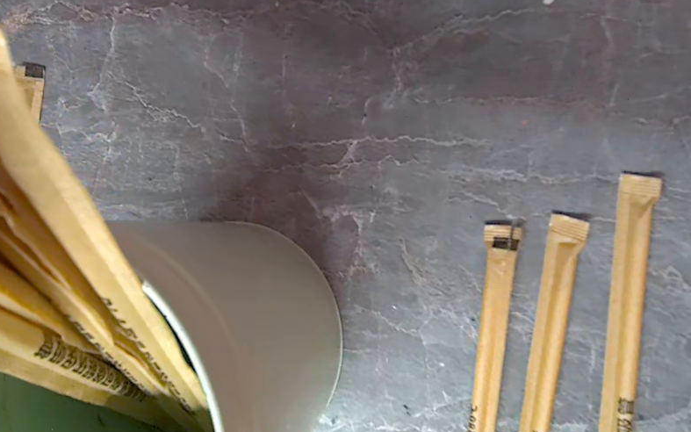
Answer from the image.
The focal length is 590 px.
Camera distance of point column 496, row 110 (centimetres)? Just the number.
27.0
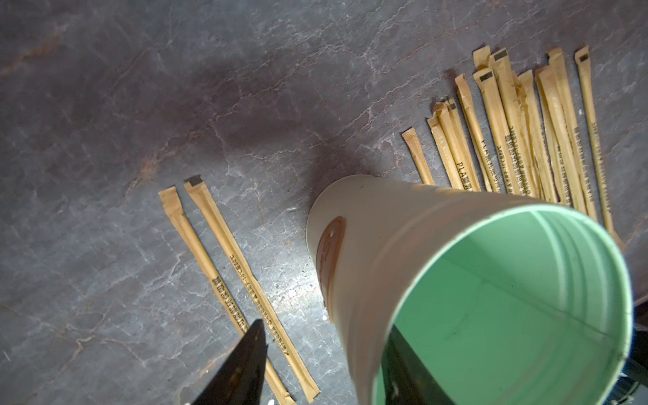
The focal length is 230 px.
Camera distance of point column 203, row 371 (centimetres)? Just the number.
21.9
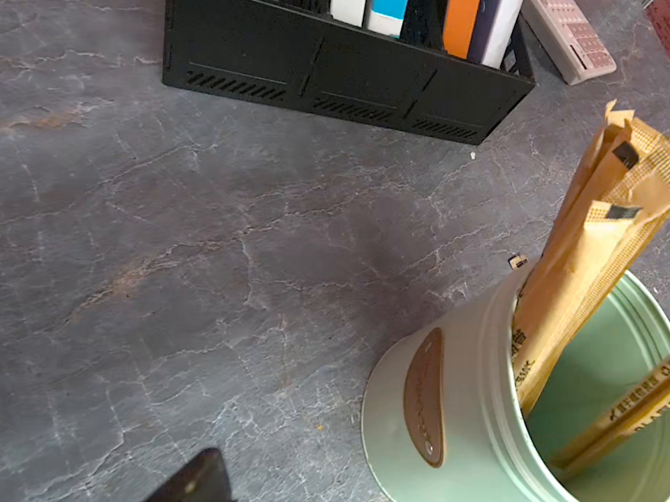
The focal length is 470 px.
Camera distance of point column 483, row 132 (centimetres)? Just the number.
39.2
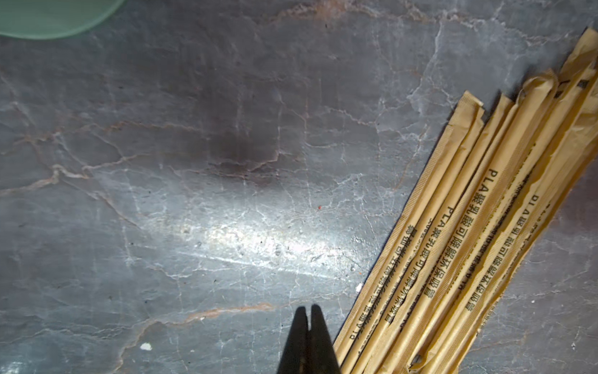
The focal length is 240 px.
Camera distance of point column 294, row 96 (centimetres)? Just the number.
12.6
